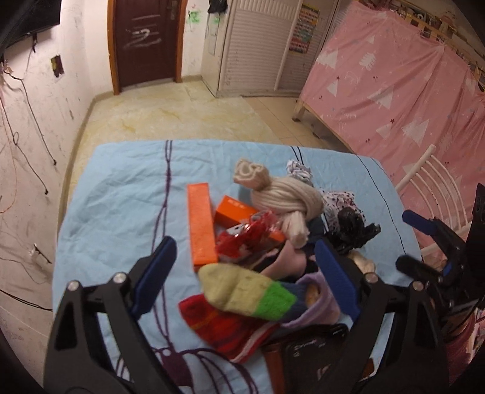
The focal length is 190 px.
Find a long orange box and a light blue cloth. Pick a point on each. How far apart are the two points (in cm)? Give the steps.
Long orange box: at (201, 225), depth ~ 17.3 cm
Light blue cloth: at (106, 232), depth ~ 16.4 cm
Gap in the image plane ~ 11.4 cm
Depth gap = 17.3 - 16.4 = 0.9 cm
Straight-line distance = sqrt(gap in the image plane**2 + depth gap**2) = sqrt(11.4**2 + 0.9**2) = 11.4 cm
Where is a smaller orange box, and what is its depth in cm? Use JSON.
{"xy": [233, 212], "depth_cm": 18.9}
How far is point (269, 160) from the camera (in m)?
0.277
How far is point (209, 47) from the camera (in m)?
1.592
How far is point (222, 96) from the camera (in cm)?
186.7
